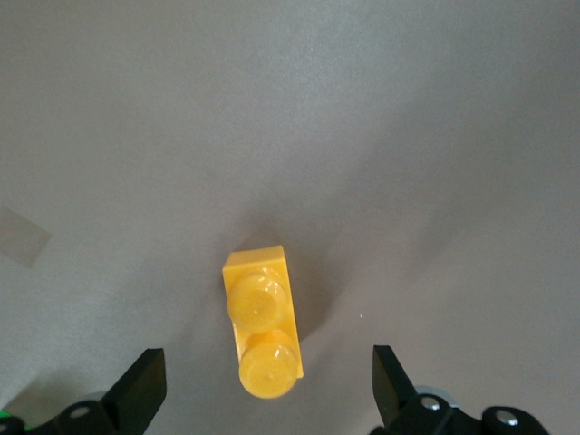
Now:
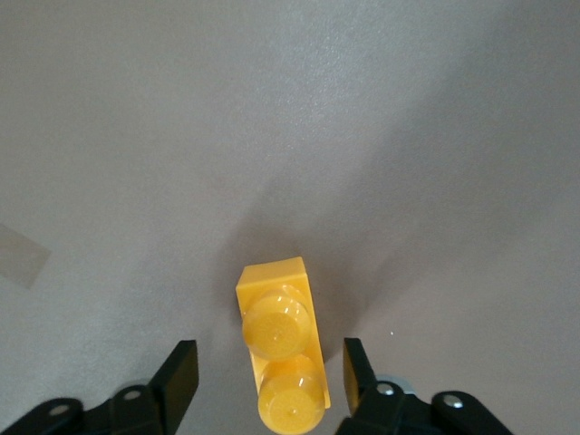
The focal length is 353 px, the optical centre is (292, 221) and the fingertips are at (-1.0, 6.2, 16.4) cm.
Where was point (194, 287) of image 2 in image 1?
[183, 270]
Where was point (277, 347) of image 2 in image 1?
[257, 320]
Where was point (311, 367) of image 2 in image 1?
[287, 341]
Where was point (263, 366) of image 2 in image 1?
[244, 337]
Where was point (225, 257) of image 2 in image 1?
[213, 244]
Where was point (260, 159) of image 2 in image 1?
[247, 155]
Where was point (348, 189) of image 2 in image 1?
[326, 186]
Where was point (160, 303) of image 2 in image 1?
[152, 283]
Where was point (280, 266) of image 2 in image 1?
[262, 253]
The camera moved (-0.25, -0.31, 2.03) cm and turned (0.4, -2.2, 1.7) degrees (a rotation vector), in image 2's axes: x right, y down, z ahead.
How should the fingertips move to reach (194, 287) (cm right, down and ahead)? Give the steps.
In image 1: (183, 270)
Lens distortion: small
Without the rotation = (183, 270) rotated by (-0.4, 2.2, -1.7) degrees = (199, 275)
Parallax in y = 275 - 287 = -12 px
Pixels from centre = 275 - 221 = 54 px
Depth = (focal length * move down - pixels from centre * move ahead) / parallax = (353 * (-0.31) - 54 * 2.03) / (-12) = (-109.43 - 109.62) / (-12) = -219.05 / (-12) = 18.3 cm
Right of the camera = (x - centre x) * depth / focal length = (194 - 292) * 18.3 / 353 = -5.1 cm
Down from the camera = (y - centre y) * depth / focal length = (287 - 221) * 18.3 / 353 = 3.4 cm
From the fingertips = (right, down, depth) - fingertips = (-5.1, 3.4, 18.3) - (-1.0, 6.2, 16.4) = (-4.1, -2.8, 1.9) cm
Is that point where the fingertips would close? no
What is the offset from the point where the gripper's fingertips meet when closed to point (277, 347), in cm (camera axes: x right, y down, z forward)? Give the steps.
In image 1: (257, 320)
Lens distortion: small
Without the rotation = (257, 320) rotated by (-0.4, 2.2, -1.7) degrees = (274, 323)
Parallax in y = 323 - 347 = -24 px
Pixels from centre = 323 - 221 = 102 px
Depth = (focal length * move down - pixels from centre * move ahead) / parallax = (353 * (-0.31) - 102 * 2.03) / (-24) = (-109.43 - 207.06) / (-24) = -316.49 / (-24) = 13.2 cm
Right of the camera = (x - centre x) * depth / focal length = (277 - 292) * 13.2 / 353 = -0.6 cm
Down from the camera = (y - centre y) * depth / focal length = (347 - 221) * 13.2 / 353 = 4.7 cm
From the fingertips = (right, down, depth) - fingertips = (-0.6, 4.7, 13.2) - (-1.0, 6.2, 16.4) = (0.4, -1.5, -3.2) cm
Is that point where the fingertips would close? maybe
